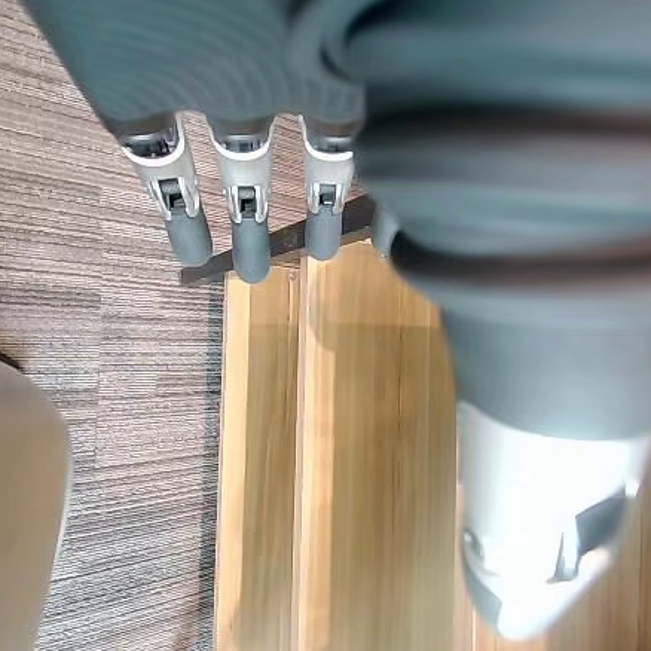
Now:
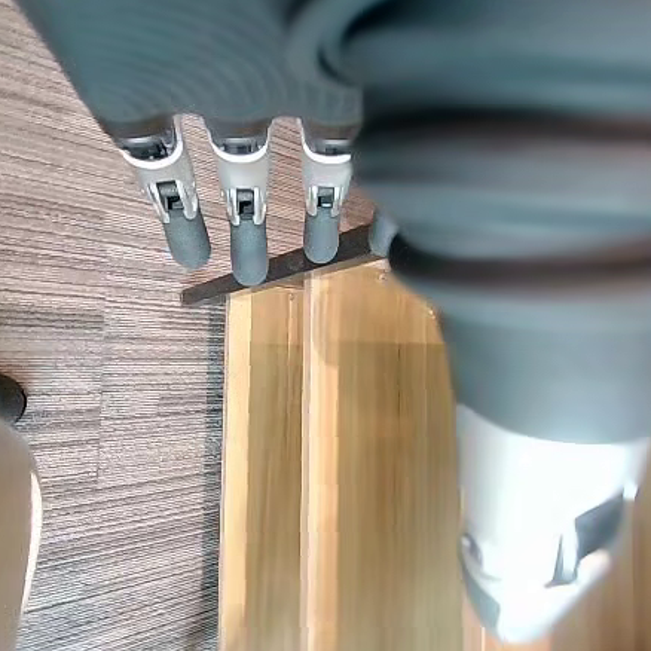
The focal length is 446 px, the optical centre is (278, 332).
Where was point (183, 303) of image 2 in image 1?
[182, 283]
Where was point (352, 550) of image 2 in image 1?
[347, 536]
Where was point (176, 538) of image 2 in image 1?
[174, 519]
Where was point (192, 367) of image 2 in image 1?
[191, 348]
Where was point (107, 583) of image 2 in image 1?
[105, 561]
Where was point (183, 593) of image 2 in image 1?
[181, 573]
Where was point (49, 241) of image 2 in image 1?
[44, 217]
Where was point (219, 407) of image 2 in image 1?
[218, 389]
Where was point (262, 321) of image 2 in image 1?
[261, 301]
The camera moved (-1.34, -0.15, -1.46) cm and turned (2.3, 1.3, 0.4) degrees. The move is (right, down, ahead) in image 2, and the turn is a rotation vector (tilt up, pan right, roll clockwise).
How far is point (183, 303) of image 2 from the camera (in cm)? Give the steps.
Same point in image 1: (182, 283)
Lens distortion: small
Without the rotation = (182, 283) rotated by (-2.3, -1.3, -0.4) degrees = (171, 302)
Shift in x = 171 - 183 = -12 px
Pixels from centre = 171 - 278 = -107 px
Depth = (focal length × move right - pixels from centre × move ahead) / shift = (446 × (-1.34) - (-107) × (-1.46)) / (-12) = (-597.64 - 156.22) / (-12) = -753.86 / (-12) = 62.8 cm
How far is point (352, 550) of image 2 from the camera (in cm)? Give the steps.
Same point in image 1: (347, 536)
Lens distortion: small
Without the rotation = (347, 536) rotated by (-2.3, -1.3, -0.4) degrees = (339, 557)
Shift in x = 339 - 352 = -13 px
Pixels from centre = 339 - 278 = 61 px
Depth = (focal length × move right - pixels from centre × move ahead) / shift = (446 × (-1.34) - 61 × (-1.46)) / (-13) = (-597.64 - (-89.06)) / (-13) = -508.58 / (-13) = 39.1 cm
